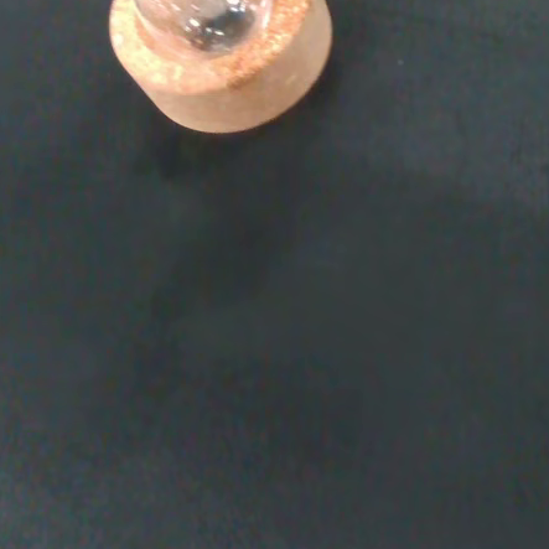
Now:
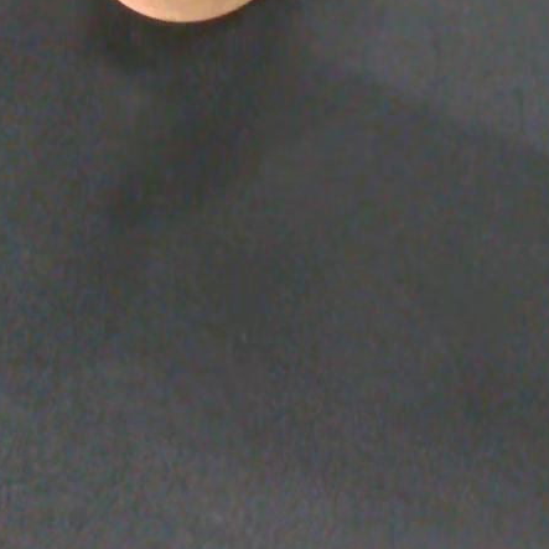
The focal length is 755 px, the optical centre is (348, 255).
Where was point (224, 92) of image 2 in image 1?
[263, 191]
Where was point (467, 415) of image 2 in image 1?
[516, 502]
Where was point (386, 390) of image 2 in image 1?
[425, 476]
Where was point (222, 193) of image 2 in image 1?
[259, 283]
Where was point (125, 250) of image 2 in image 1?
[167, 343]
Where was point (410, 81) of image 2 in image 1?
[438, 167]
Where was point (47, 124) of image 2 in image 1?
[103, 232]
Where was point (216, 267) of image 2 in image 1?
[252, 354]
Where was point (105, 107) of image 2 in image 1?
[155, 212]
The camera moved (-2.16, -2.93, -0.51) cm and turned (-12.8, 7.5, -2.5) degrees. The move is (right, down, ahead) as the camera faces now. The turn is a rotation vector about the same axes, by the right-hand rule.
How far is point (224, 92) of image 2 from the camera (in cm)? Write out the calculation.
Same point in image 1: (263, 191)
Lens distortion: small
Corrected for the turn = (263, 191) rotated by (12.8, -7.5, 2.5) degrees = (161, 5)
Shift in y = 5 - 92 = -87 px
Pixels from centre = 5 - 255 = -250 px
Depth = (focal length * move down - pixels from centre * move ahead) / shift = (755 * (-2.93) - (-250) * (-0.51)) / (-87) = (-2212.15 - 127.5) / (-87) = -2339.65 / (-87) = 26.9 cm
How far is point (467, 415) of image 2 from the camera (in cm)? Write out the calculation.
Same point in image 1: (516, 502)
Lens distortion: small
Corrected for the turn = (516, 502) rotated by (12.8, -7.5, 2.5) degrees = (402, 327)
Shift in y = 327 - 415 = -88 px
Pixels from centre = 327 - 255 = 72 px
Depth = (focal length * move down - pixels from centre * move ahead) / shift = (755 * (-2.93) - 72 * (-0.51)) / (-88) = (-2212.15 - (-36.72)) / (-88) = -2175.43 / (-88) = 24.7 cm
